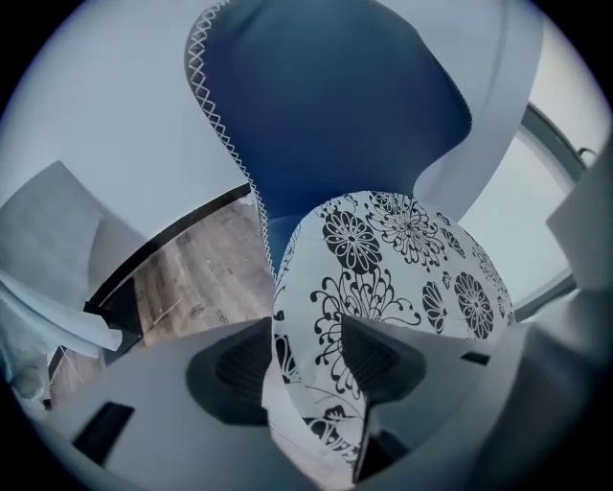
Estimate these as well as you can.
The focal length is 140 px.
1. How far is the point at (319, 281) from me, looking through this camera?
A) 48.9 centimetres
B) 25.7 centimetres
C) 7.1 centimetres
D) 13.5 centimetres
D)
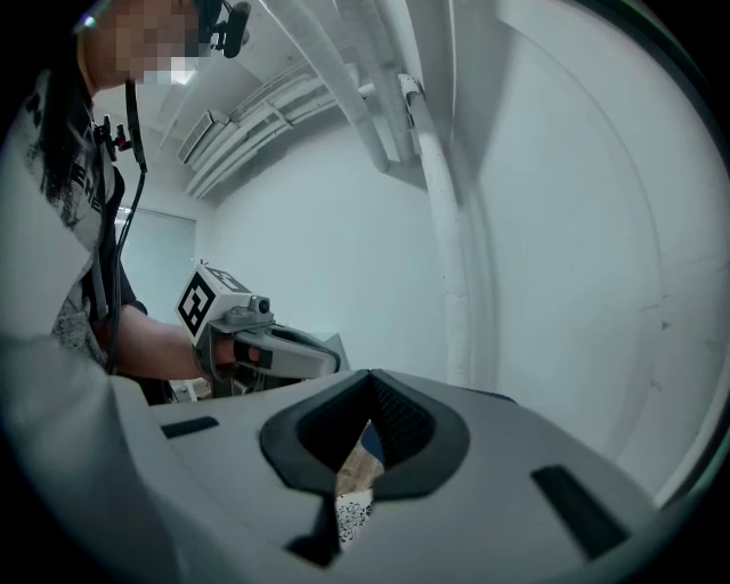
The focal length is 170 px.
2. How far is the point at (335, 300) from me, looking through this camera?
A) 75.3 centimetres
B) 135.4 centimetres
B)
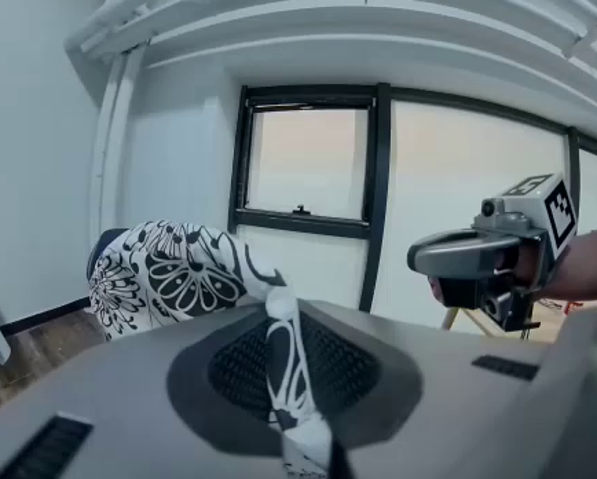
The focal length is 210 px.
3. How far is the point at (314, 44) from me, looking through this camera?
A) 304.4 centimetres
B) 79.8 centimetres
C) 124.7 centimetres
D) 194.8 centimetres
B)
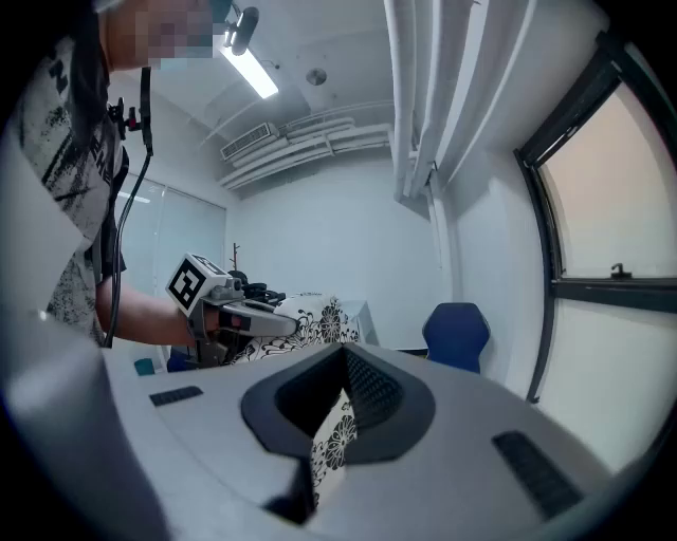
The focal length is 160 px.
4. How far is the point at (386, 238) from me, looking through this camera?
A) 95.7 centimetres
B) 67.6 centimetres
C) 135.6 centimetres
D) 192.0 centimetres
D)
